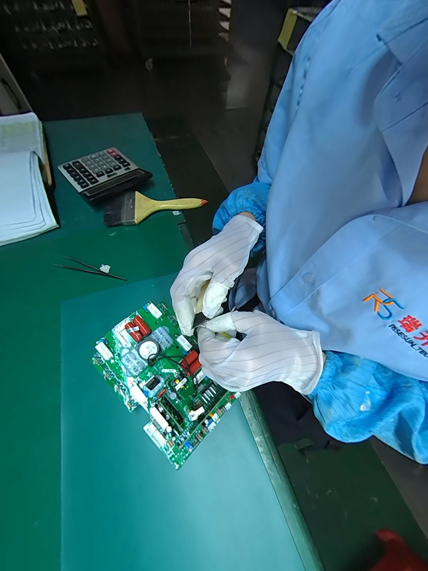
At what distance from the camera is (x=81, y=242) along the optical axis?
387mm

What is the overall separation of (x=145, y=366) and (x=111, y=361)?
42 millimetres

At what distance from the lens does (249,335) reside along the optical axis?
21.3 centimetres

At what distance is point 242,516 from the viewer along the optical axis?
0.758 ft

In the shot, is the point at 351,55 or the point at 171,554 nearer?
the point at 351,55

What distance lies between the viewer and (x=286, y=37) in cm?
108.3

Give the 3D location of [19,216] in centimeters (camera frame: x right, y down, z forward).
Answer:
(-35.4, -12.5, 37.6)

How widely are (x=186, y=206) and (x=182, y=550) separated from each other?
1.658ft

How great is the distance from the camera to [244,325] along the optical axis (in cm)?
21.6

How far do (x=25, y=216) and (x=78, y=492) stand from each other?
0.43 m

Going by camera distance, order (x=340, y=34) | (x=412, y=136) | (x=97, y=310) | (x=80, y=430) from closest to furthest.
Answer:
(x=412, y=136) < (x=340, y=34) < (x=80, y=430) < (x=97, y=310)

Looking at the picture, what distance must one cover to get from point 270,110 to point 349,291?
68.26 inches

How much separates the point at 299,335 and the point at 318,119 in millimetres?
216

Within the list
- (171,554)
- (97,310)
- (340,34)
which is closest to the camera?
(340,34)

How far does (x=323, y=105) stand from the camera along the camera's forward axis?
0.19 meters

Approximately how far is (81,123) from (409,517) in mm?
1737

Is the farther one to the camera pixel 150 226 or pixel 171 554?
pixel 150 226

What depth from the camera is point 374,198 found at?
152mm

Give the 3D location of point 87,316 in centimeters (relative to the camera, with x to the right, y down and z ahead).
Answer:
(-19.5, 4.7, 31.9)

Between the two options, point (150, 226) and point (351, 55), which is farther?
point (150, 226)

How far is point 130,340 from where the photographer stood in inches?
10.82

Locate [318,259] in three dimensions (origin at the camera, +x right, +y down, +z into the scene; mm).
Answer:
(98, -25, 194)

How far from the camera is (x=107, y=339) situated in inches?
10.58
